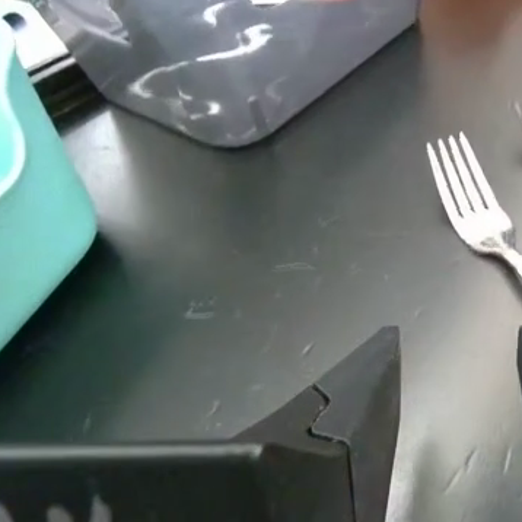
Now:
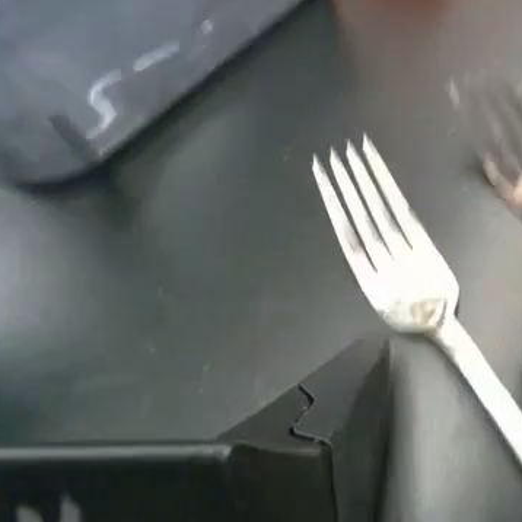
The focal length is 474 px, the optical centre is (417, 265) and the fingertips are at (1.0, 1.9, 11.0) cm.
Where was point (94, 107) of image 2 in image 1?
[272, 96]
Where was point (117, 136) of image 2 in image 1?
[281, 119]
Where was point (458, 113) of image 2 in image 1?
[521, 120]
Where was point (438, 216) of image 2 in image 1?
[500, 188]
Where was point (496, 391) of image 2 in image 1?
out of view
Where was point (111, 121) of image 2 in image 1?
[280, 108]
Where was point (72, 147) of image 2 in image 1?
[256, 125]
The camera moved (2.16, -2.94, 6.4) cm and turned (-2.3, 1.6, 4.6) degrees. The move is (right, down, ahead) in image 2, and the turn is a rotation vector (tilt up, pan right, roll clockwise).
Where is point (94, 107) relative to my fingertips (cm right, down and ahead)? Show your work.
Match in image 1: (272, 96)
Lens distortion: small
Corrected for the turn = (272, 96) rotated by (2.3, -1.6, -4.6) degrees = (241, 86)
Shift in x = 241 - 94 = 147 px
Pixels from centre = 241 - 417 = -176 px
Depth = (focal length * move right - pixels from centre * move ahead) / shift = (474 * 2.16 - (-176) * 6.4) / 147 = (1023.84 - (-1126.4)) / 147 = 2150.24 / 147 = 14.6 cm
Right of the camera ≈ -10.1 cm
Down from the camera ≈ -5.0 cm
Offset = (right, down, depth) - fingertips = (-10.1, -5.0, 14.6) - (1.0, 1.9, 11.0) = (-11.1, -6.9, 3.6) cm
Is that point where the fingertips would close? no
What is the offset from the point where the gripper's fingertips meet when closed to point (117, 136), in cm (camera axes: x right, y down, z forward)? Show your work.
Match in image 1: (281, 119)
Lens distortion: small
Corrected for the turn = (281, 119) rotated by (2.3, -1.6, -4.6) degrees = (252, 109)
Shift in x = 252 - 117 = 135 px
Pixels from centre = 252 - 417 = -165 px
Depth = (focal length * move right - pixels from centre * move ahead) / shift = (474 * 2.16 - (-165) * 6.4) / 135 = (1023.84 - (-1056)) / 135 = 2079.84 / 135 = 15.4 cm
Right of the camera ≈ -9.9 cm
Down from the camera ≈ -4.3 cm
Offset = (right, down, depth) - fingertips = (-9.9, -4.3, 15.4) - (1.0, 1.9, 11.0) = (-10.9, -6.2, 4.4) cm
Is that point where the fingertips would close? no
